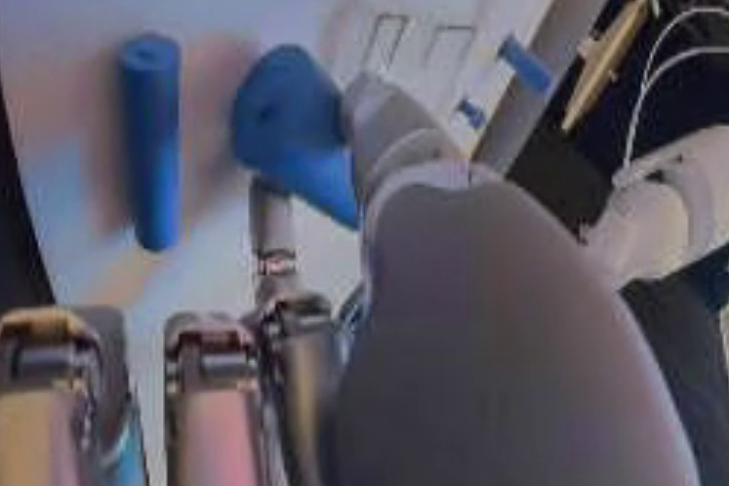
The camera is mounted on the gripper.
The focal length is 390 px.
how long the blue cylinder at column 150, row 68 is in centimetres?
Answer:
4.9 cm
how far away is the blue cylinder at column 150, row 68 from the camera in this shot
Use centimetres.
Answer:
7.4 cm
